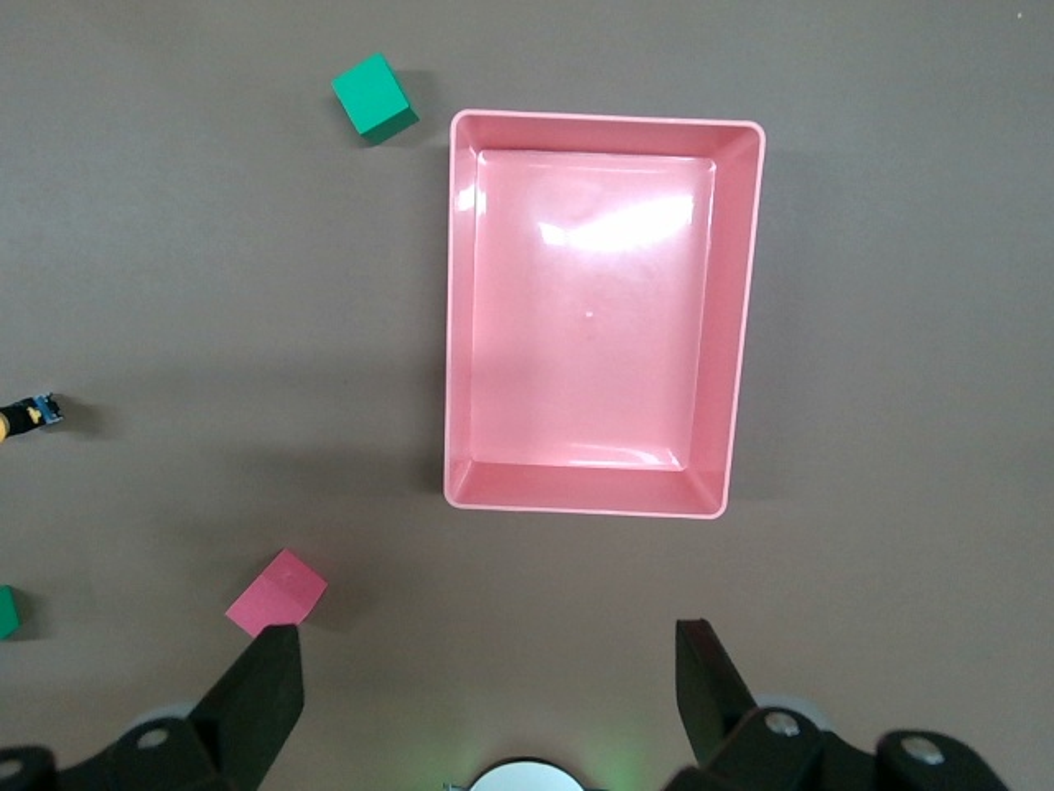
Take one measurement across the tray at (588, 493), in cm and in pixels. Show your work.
Physical size ≈ 32.3 cm
Edges: (590, 512), (608, 117)
Size in pixels = √((608 − 590)² + (512 − 117)²) = 395 px
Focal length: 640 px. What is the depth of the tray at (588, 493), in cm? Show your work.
Distance = focal length × physical size ÷ size in pixels = 640 × 32.3 ÷ 395 = 52.3 cm
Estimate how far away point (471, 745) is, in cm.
70.8
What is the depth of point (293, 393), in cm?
62.9
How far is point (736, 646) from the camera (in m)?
0.677
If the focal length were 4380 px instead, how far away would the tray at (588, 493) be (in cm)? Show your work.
Distance = focal length × physical size ÷ size in pixels = 4380 × 32.3 ÷ 395 = 358.2 cm
